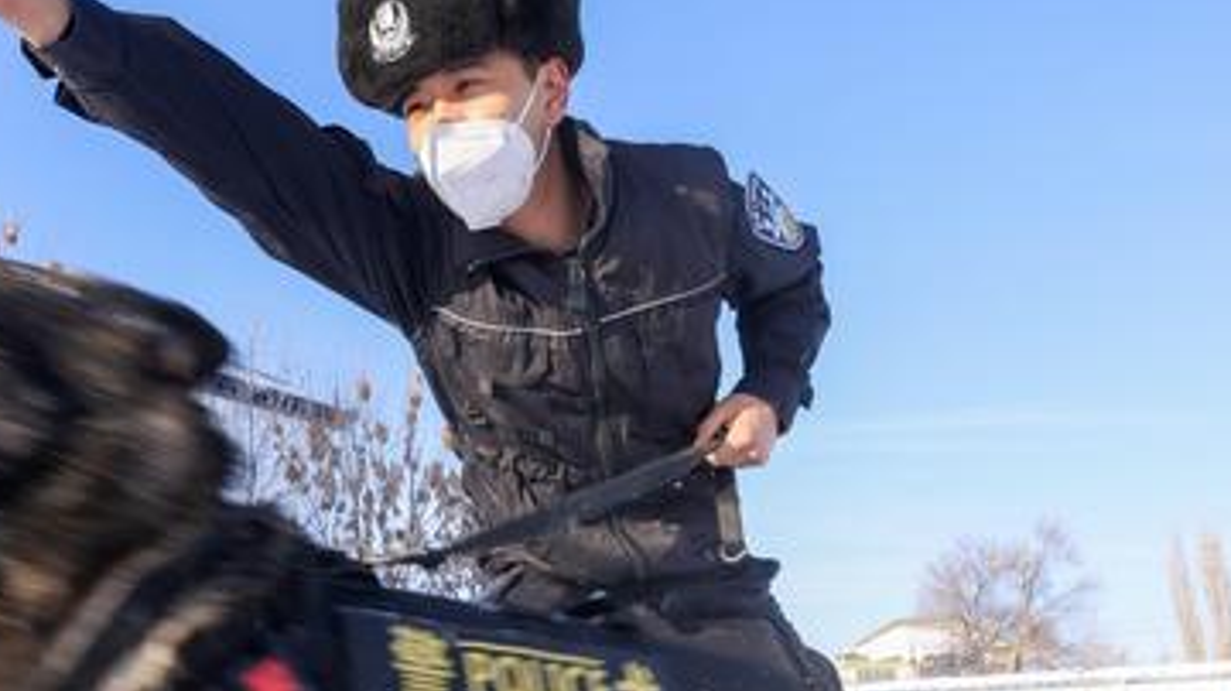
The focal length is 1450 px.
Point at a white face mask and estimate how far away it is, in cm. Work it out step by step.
Pixel: (483, 165)
Edge pixels: (439, 196), (552, 131)
Size in the image = sqrt((552 - 439)^2 + (196 - 131)^2) = 130 px
Real size: about 13.4 cm
Depth = focal length * real size / size in the image = 1450 * 13.4 / 130 = 149.5 cm
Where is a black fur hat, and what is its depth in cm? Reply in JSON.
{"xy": [459, 1], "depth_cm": 148.6}
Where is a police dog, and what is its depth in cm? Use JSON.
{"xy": [83, 668], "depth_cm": 106.6}
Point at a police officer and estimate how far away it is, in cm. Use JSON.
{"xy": [459, 241], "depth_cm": 156.6}
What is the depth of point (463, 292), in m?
1.575
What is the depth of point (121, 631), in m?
1.067
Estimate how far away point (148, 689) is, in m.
1.069
